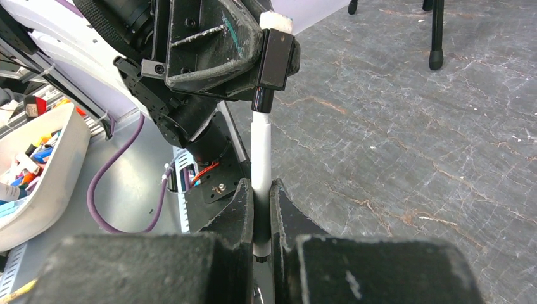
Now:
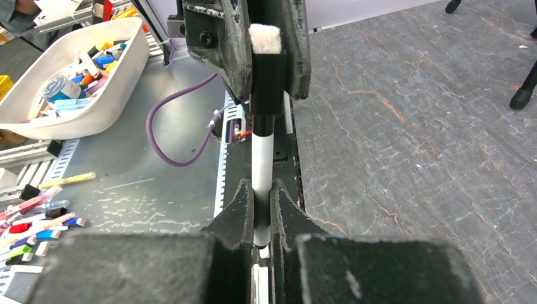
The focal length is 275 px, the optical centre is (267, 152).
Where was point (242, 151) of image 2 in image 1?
[201, 194]
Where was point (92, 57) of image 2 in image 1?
[30, 155]
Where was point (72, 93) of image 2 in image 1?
[9, 196]
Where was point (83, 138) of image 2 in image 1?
[31, 240]
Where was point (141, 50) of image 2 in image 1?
[80, 132]
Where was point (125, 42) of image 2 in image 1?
[62, 128]
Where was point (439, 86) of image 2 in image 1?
[366, 72]
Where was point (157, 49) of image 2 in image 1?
[98, 128]
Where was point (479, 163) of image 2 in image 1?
[425, 125]
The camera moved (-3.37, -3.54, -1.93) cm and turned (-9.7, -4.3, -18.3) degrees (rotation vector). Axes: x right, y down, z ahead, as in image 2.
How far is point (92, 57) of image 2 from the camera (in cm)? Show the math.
Same point in image 1: (30, 155)
Lens distortion: small
With the camera's turn undone = (30, 155) rotated by (9.7, 4.3, 18.3) degrees = (74, 40)
Parallax in x = 74 - 92 = -18 px
Pixels from centre = 74 - 267 = -193 px
Depth = (focal length · move right - pixels from centre · move ahead) / parallax = (275 · (-3.37) - (-193) · (-1.93)) / (-18) = (-926.75 - 372.49) / (-18) = -1299.24 / (-18) = 72.2 cm
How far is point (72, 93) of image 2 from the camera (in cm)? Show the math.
Same point in image 1: (9, 196)
Lens distortion: small
With the camera's turn undone = (9, 196) rotated by (9.7, 4.3, 18.3) degrees = (49, 73)
Parallax in x = 49 - 72 = -23 px
Pixels from centre = 49 - 267 = -218 px
Depth = (focal length · move right - pixels from centre · move ahead) / parallax = (275 · (-3.37) - (-218) · (-1.93)) / (-23) = (-926.75 - 420.74) / (-23) = -1347.49 / (-23) = 58.6 cm
